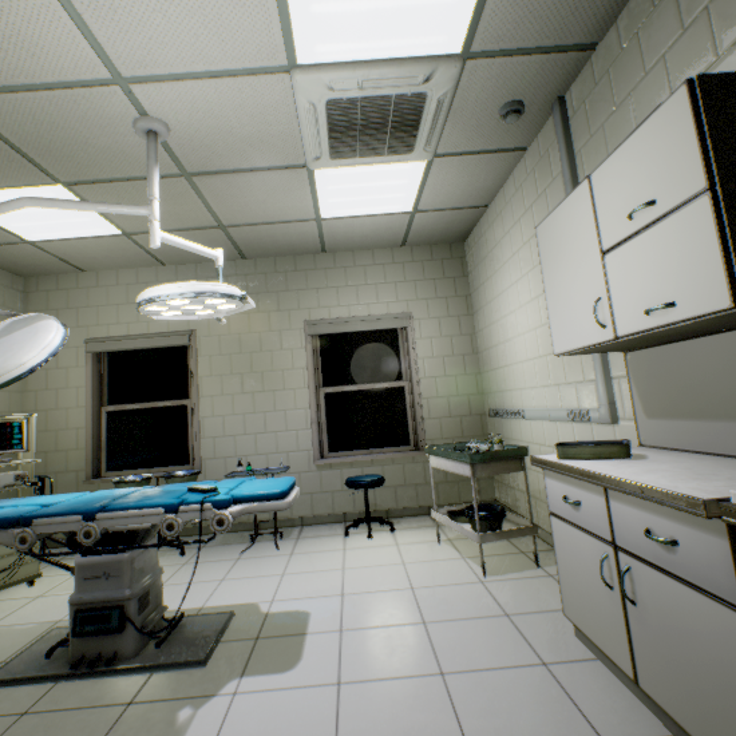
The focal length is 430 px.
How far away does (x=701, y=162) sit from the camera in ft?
4.66

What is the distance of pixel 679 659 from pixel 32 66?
397 cm

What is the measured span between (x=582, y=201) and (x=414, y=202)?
2.41 m

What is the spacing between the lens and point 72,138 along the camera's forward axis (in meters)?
2.79

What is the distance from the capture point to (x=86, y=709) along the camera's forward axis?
204 centimetres

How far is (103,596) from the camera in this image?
240cm

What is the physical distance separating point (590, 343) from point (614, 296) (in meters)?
0.30

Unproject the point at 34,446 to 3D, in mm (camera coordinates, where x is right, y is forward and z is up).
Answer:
(-3157, 3955, -730)

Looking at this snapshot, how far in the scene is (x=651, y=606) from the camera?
1.68 m

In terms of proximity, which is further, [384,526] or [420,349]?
[420,349]

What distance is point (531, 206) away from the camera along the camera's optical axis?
3.55m

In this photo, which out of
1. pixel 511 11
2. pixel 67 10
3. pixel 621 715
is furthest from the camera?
pixel 511 11

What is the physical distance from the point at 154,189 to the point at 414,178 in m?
2.17

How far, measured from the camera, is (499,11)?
2197mm

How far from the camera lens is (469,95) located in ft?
9.19

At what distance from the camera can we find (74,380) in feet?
16.8

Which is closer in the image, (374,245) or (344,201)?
(344,201)

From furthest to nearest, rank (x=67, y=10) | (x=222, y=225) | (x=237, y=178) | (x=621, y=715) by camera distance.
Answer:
(x=222, y=225)
(x=237, y=178)
(x=67, y=10)
(x=621, y=715)

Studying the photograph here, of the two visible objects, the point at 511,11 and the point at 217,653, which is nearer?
the point at 511,11

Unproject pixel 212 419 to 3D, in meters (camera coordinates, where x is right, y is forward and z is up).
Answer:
(-1.90, 5.15, -0.61)

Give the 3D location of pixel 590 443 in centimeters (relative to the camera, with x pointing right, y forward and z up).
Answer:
(117, 233, -39)

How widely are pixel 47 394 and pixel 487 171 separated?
5543 mm

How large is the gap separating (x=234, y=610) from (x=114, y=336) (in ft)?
12.3
